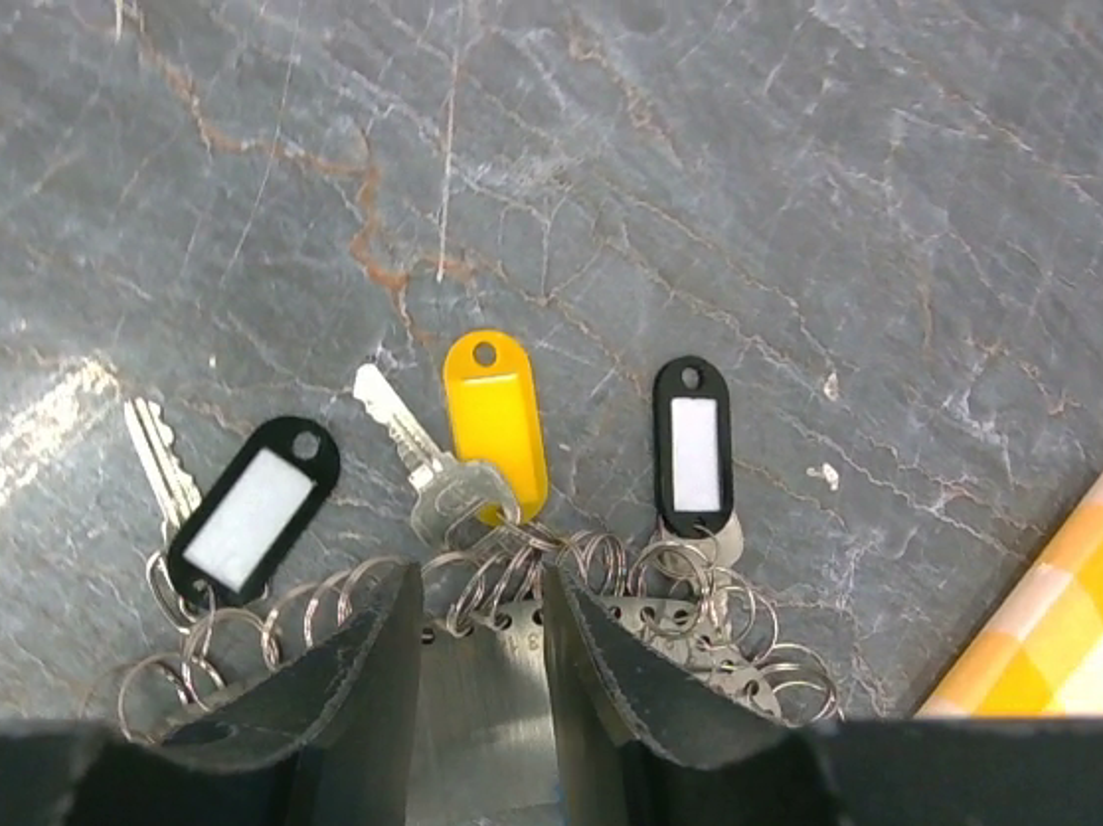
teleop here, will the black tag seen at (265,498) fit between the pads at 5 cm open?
Yep
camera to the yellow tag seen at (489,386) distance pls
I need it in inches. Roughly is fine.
7 in
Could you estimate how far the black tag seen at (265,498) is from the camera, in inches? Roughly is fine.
7 in
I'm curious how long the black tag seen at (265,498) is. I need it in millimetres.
48 mm
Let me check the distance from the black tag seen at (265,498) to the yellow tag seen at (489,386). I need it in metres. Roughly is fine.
0.06 m
